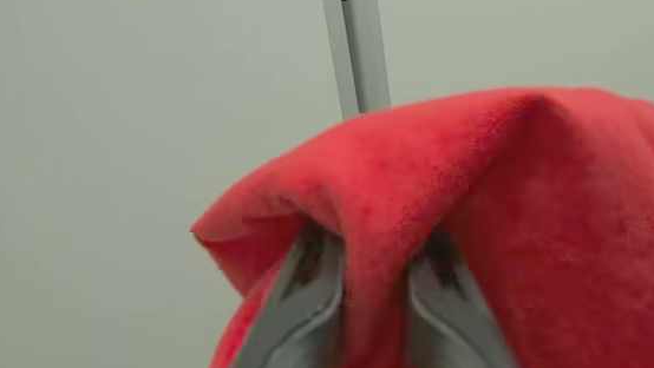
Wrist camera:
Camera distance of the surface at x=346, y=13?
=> 71.0 cm from the camera.
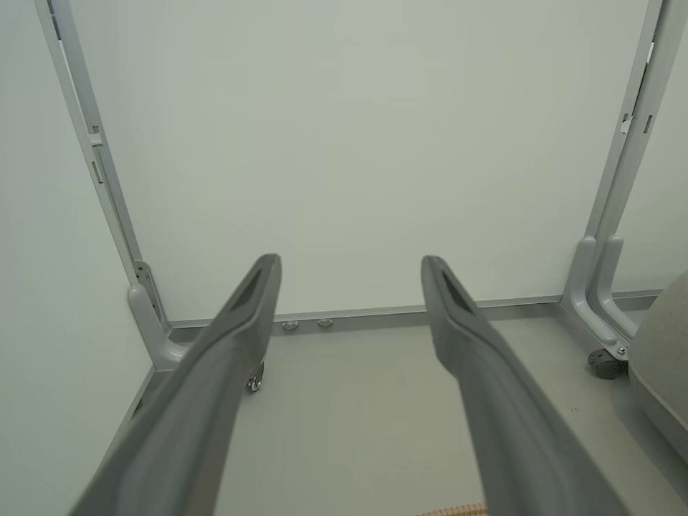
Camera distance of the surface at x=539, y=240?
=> 73.3 cm from the camera.
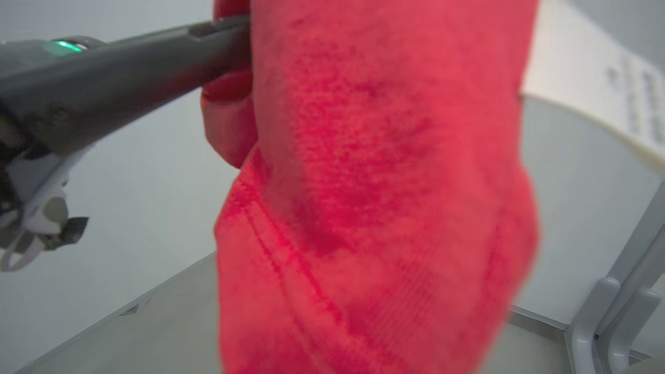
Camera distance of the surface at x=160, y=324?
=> 62.5 cm from the camera.
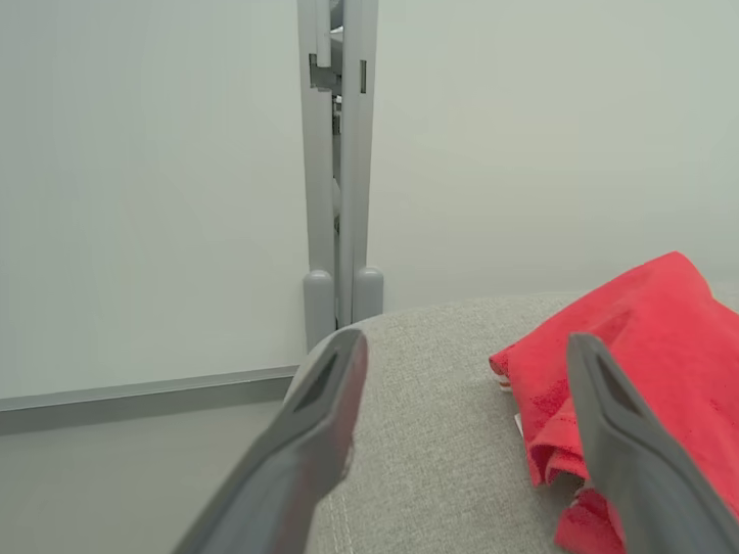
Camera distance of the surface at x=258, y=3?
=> 50.9 cm from the camera.
